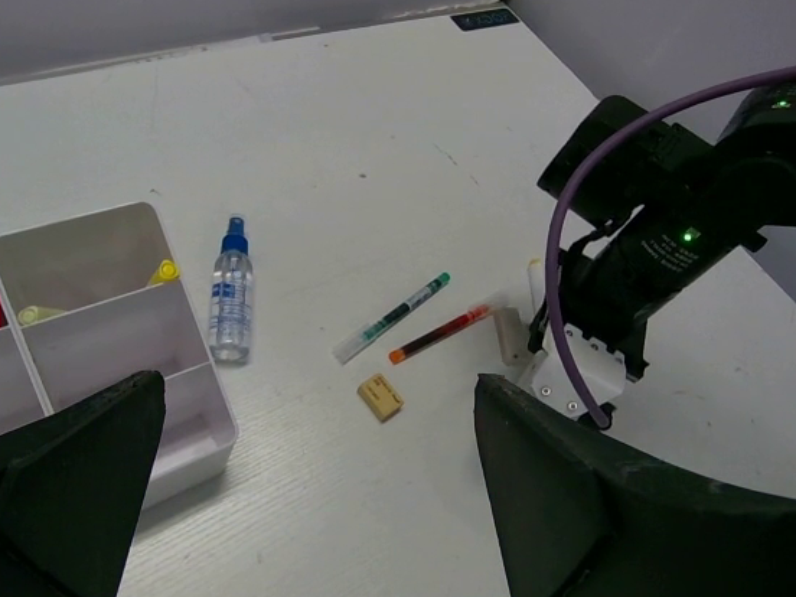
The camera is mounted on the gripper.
gripper advance to level with the small spray bottle:
23 centimeters
the white four-cell box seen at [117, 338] ahead of fingertips along the tool axis:
14 centimeters
required lateral move for the small spray bottle:
left
